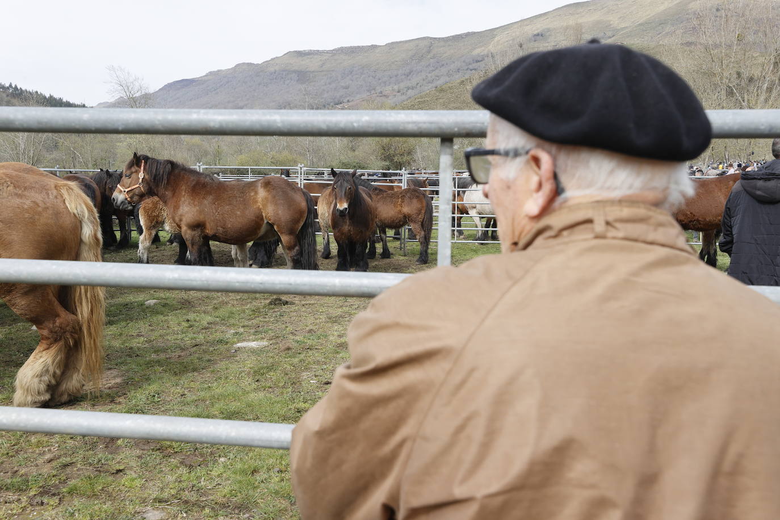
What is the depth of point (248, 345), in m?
6.305
